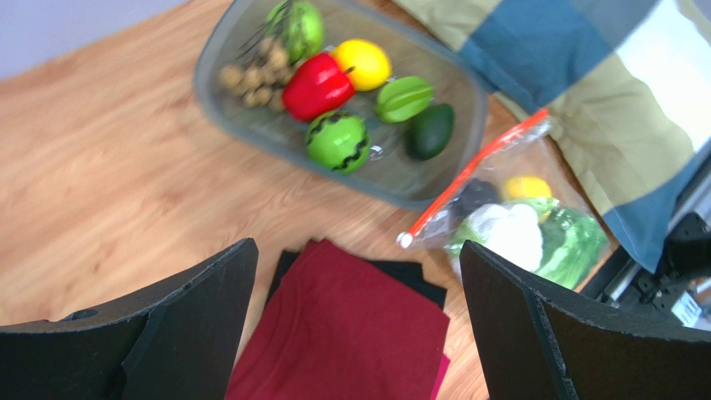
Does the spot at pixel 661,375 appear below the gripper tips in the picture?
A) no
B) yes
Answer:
B
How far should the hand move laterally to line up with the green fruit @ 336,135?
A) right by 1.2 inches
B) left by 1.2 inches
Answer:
B
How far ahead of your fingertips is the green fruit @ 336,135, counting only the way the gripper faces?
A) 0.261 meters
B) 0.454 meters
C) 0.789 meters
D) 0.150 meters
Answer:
A
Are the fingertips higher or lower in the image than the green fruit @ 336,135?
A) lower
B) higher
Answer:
A
